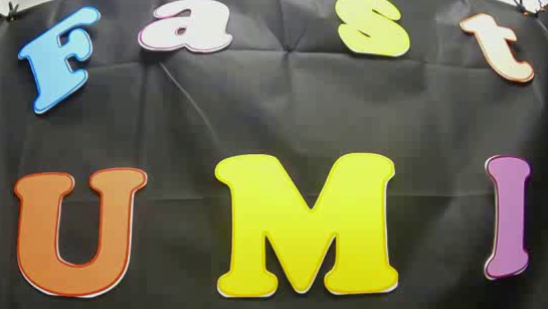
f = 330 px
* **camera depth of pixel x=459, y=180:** 66.1 cm
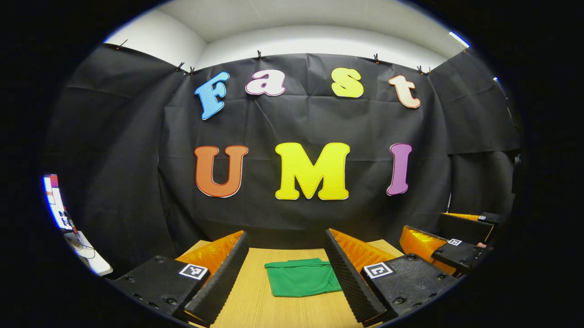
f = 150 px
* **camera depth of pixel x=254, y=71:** 62.6 cm
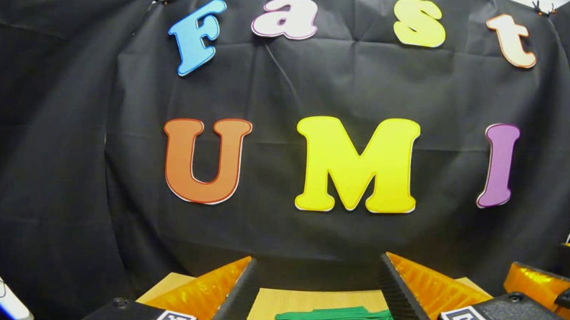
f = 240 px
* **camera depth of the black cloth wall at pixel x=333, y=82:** 53.9 cm
